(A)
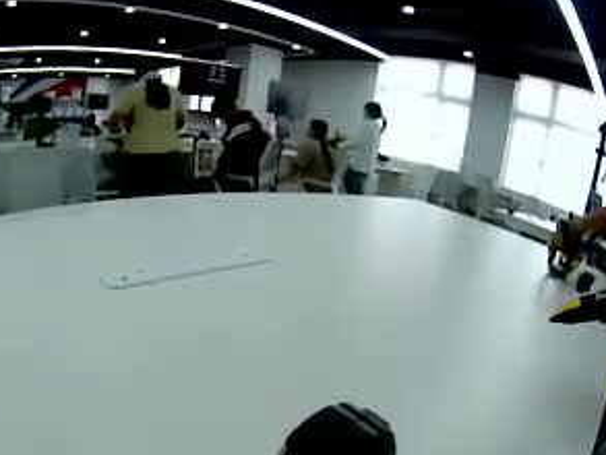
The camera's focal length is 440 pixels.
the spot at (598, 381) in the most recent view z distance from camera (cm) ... 49.6
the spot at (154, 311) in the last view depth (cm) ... 49.5
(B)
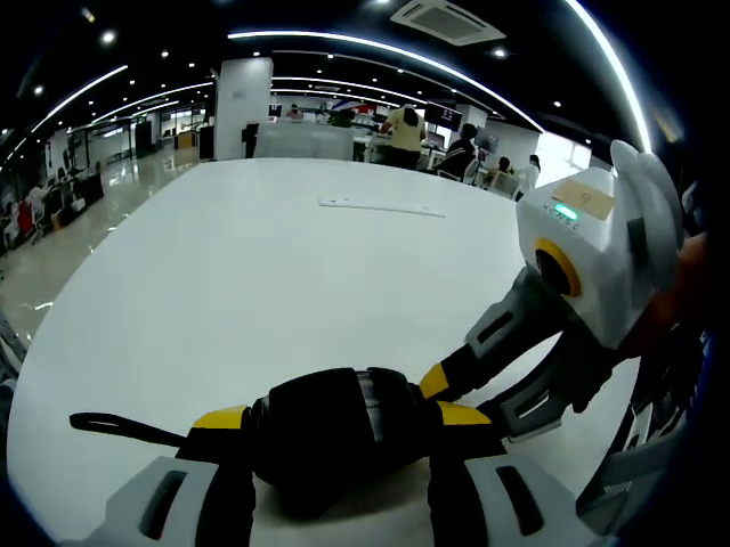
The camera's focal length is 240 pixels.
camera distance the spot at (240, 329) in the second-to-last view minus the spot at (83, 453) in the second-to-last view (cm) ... 22.3
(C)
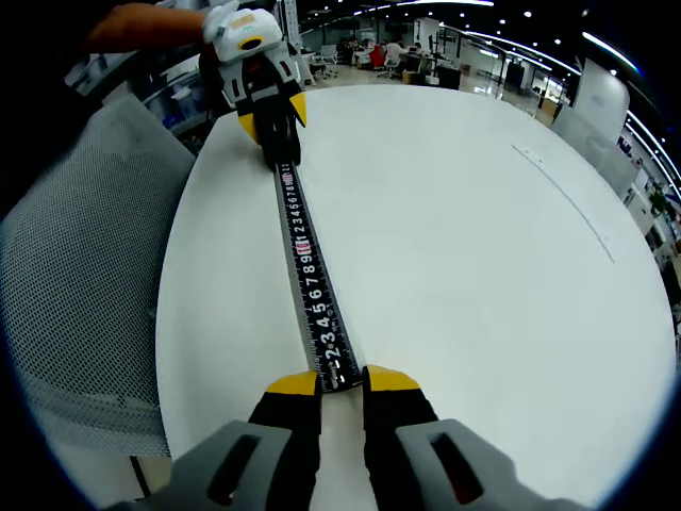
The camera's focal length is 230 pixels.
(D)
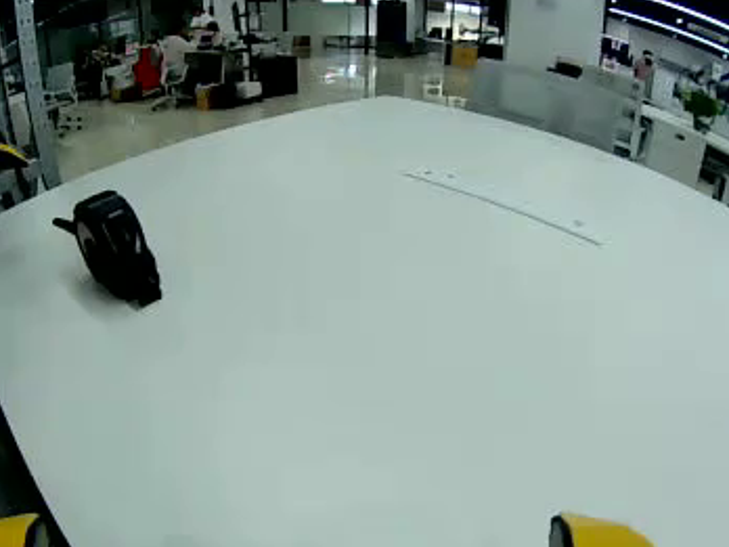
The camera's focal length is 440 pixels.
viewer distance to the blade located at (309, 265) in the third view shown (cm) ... 15.9
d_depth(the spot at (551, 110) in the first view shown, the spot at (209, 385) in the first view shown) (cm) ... 484.4
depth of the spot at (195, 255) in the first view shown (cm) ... 71.0
